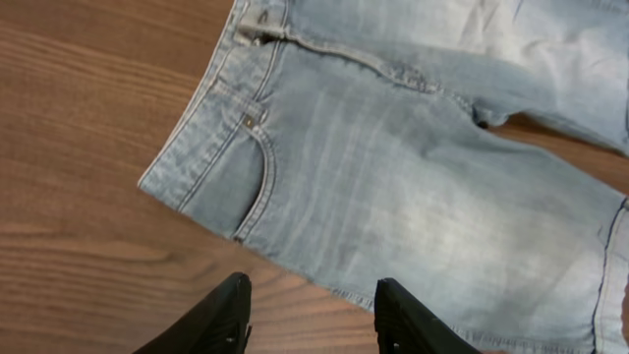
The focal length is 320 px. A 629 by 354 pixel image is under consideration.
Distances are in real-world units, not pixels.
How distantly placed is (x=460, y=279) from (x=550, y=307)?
11.7 centimetres

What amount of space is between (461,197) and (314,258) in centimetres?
17.2

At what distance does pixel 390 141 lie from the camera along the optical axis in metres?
0.334

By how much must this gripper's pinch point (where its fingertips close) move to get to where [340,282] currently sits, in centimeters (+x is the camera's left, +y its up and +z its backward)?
(-2.5, -6.7, -21.2)

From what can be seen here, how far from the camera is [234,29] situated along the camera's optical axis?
31.5 cm

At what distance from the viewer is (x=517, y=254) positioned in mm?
349

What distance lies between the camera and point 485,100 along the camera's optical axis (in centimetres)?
36.3

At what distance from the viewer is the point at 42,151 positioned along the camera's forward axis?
26.9 centimetres

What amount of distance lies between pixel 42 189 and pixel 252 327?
0.704ft

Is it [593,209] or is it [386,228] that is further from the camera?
[593,209]

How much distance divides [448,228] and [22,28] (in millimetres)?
442

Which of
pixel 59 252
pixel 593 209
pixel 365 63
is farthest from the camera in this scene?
pixel 593 209

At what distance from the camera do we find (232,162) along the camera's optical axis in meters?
0.300

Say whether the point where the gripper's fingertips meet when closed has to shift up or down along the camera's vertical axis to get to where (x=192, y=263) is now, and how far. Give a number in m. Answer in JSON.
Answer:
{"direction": "down", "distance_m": 0.042}

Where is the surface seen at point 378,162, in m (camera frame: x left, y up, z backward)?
(-0.065, 0.015, -0.329)

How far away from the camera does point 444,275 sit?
32.9 cm

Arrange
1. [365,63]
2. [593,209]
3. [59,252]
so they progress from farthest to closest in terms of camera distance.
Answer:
1. [593,209]
2. [365,63]
3. [59,252]

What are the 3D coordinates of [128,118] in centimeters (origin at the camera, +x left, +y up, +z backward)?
(16.9, 5.3, -28.6)

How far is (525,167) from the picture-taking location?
36.4 centimetres

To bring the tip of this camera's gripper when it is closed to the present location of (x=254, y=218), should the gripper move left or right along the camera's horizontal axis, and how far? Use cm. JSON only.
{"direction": "left", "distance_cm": 5.6}

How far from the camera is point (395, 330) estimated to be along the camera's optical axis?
0.251 ft

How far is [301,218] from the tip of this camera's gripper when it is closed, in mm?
212

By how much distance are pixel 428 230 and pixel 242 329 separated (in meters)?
0.276

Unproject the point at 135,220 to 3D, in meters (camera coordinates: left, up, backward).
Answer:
(0.158, -0.038, -0.277)

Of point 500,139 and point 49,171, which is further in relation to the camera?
point 500,139

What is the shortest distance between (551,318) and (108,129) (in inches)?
19.35
